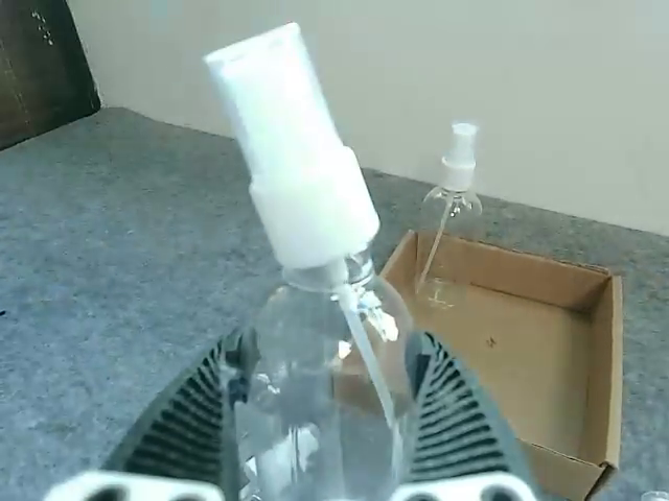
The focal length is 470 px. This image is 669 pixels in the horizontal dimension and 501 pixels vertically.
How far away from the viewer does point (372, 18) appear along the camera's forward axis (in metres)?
0.46

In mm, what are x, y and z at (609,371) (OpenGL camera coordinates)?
(148, -68, -266)

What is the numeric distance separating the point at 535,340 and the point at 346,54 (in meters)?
0.34

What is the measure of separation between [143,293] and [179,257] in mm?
49

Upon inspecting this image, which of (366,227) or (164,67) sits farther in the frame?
(164,67)

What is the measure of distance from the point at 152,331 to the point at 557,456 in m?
0.28

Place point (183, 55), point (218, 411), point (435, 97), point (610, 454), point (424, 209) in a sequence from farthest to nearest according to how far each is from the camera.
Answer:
point (183, 55) > point (435, 97) > point (424, 209) > point (610, 454) > point (218, 411)

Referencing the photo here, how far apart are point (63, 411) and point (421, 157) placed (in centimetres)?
39.1

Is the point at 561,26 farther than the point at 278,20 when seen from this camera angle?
No

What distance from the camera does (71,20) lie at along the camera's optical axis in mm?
642

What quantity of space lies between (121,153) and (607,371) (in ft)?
1.88

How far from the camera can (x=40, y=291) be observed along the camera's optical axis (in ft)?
1.28

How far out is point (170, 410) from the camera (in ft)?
0.29

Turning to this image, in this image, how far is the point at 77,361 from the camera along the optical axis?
332mm

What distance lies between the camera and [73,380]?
319 millimetres

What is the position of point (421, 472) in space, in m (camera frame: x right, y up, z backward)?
(0.013, -0.038, -0.081)

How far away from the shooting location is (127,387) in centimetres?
31.3

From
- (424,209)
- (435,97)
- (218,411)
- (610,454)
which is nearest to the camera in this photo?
(218,411)

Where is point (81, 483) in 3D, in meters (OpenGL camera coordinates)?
(-0.040, -0.035, -0.070)

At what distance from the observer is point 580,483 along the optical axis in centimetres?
23.3

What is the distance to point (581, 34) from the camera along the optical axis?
1.266 feet

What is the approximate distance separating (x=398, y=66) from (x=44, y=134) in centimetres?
50.5
